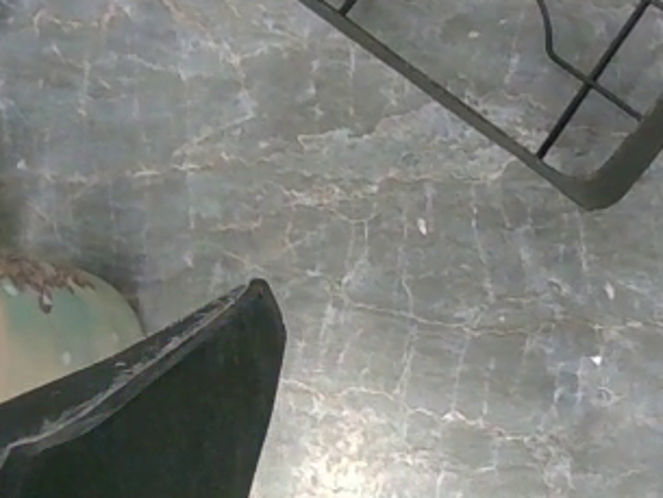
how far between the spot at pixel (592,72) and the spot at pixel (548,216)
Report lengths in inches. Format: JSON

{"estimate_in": 2.1}

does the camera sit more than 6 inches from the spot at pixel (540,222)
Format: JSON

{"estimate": true}

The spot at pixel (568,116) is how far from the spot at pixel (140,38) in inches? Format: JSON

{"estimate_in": 7.2}

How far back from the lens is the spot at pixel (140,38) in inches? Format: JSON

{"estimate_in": 15.7}

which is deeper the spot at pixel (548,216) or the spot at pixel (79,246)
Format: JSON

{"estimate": "spot at pixel (79,246)"}

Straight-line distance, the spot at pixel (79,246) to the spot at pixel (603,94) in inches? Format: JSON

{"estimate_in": 8.4}

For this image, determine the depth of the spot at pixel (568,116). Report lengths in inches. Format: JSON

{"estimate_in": 12.2}

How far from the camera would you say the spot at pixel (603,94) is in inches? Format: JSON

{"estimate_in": 11.9}

